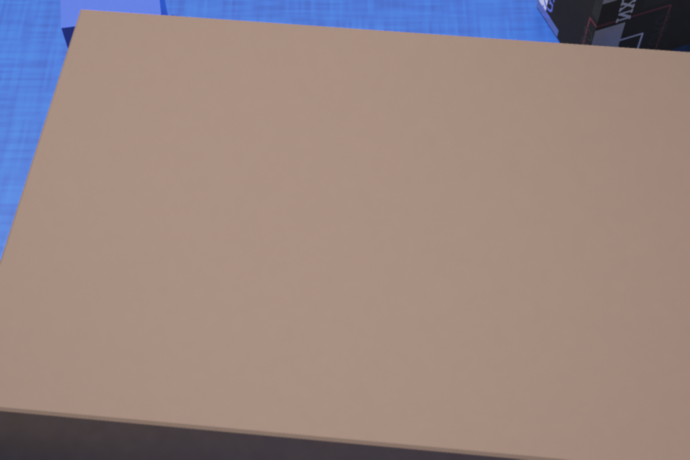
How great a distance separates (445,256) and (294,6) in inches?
6.39

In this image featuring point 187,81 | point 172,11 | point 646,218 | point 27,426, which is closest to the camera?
point 27,426

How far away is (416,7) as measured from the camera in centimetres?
42.7

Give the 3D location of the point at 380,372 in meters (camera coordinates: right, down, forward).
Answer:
(0.010, 0.038, 0.287)

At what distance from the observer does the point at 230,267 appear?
0.305 meters

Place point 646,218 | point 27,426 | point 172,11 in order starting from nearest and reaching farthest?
1. point 27,426
2. point 646,218
3. point 172,11

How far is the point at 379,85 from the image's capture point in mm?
341

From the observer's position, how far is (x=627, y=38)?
39.7 centimetres

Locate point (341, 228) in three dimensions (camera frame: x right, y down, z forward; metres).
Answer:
(-0.001, -0.001, 0.312)

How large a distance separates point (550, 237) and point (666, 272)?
0.110ft

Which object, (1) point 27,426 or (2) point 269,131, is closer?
(1) point 27,426

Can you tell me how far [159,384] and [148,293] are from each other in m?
0.028

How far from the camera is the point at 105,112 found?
1.102ft

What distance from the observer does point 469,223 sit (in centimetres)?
31.3

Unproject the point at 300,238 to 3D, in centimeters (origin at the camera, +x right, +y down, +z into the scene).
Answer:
(-1.3, 0.2, 31.0)

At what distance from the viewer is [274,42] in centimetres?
35.2

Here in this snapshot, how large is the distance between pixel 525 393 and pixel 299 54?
135 mm

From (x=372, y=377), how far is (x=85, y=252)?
0.091 metres

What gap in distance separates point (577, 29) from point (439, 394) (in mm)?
176

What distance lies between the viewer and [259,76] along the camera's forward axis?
34.4cm

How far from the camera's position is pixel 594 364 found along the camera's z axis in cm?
28.8

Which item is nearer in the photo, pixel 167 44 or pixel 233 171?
pixel 233 171
